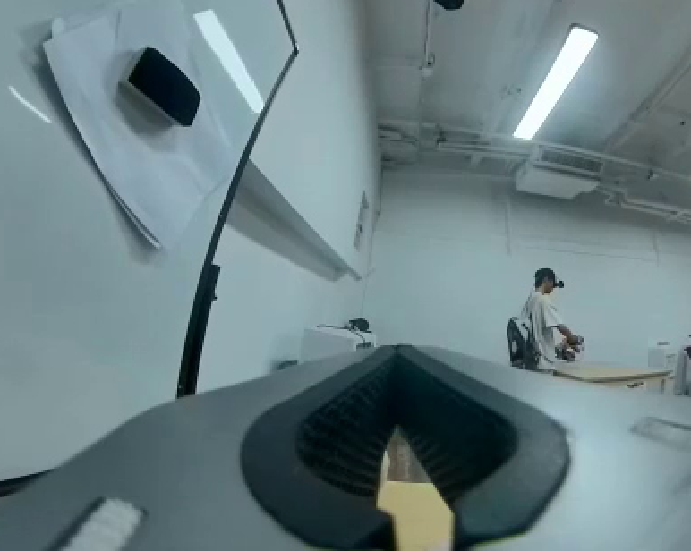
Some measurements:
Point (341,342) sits one hundred forty-three centimetres from the camera.
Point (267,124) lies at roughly eighty-two centimetres from the camera.
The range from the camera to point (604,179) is two hundred forty-two centimetres.
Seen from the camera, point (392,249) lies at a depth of three hundred thirty-six centimetres.
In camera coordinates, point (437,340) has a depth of three hundred nine centimetres.
